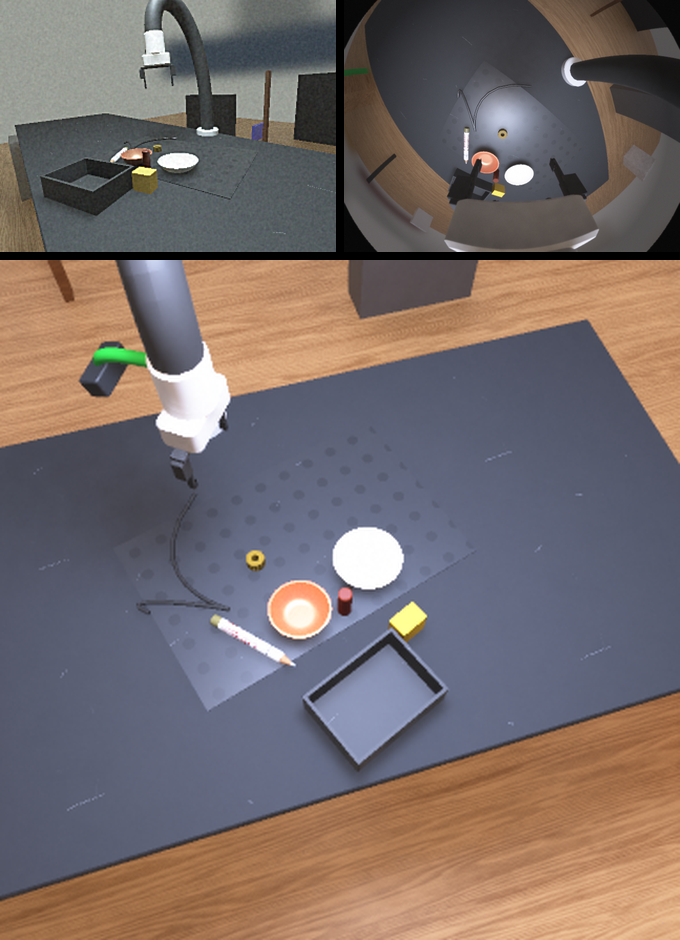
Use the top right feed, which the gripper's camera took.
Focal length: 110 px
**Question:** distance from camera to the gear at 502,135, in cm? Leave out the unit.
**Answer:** 33.1

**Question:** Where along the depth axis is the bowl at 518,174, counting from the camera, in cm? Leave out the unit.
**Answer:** 39.5

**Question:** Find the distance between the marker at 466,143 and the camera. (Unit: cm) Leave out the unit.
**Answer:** 32.8

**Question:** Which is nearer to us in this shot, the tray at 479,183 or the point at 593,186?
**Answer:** tray at 479,183

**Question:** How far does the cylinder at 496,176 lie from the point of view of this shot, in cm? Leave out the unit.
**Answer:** 34.5

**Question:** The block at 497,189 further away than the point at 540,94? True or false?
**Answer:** true

